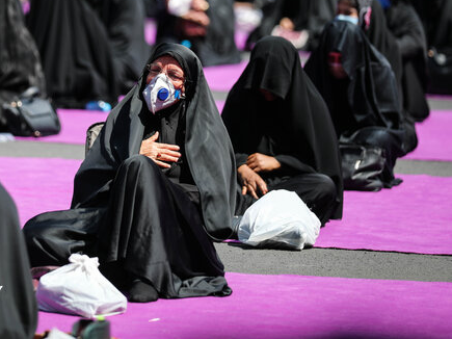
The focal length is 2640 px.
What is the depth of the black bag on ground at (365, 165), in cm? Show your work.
Edge pixels: (362, 145), (362, 191)
True size ≈ 25.4 cm
Apparent size = 191 - 145 = 46 px
Distance = focal length * true size / apparent size = 2640 * 25.4 / 46 = 1457.7 cm
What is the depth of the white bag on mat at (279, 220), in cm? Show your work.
Edge pixels: (237, 225), (321, 225)
True size ≈ 37.8 cm
Apparent size = 321 - 237 = 84 px
Distance = focal length * true size / apparent size = 2640 * 37.8 / 84 = 1188.0 cm
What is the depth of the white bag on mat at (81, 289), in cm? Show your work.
Edge pixels: (36, 298), (126, 298)
True size ≈ 32.6 cm
Apparent size = 126 - 36 = 90 px
Distance = focal length * true size / apparent size = 2640 * 32.6 / 90 = 956.3 cm
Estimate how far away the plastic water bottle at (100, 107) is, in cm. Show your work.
Edge pixels: (85, 104), (111, 107)
True size ≈ 20.6 cm
Apparent size = sqrt((111 - 85)^2 + (107 - 104)^2) = 26 px
Distance = focal length * true size / apparent size = 2640 * 20.6 / 26 = 2091.7 cm
